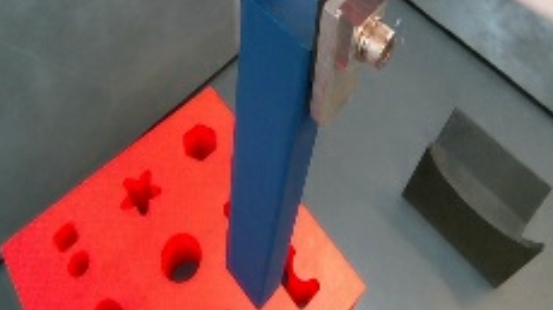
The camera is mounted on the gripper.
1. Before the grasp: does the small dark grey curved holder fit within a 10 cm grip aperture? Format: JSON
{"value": false}
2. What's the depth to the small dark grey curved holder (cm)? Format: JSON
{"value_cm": 44.3}
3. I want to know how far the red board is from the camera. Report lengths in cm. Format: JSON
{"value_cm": 34.4}
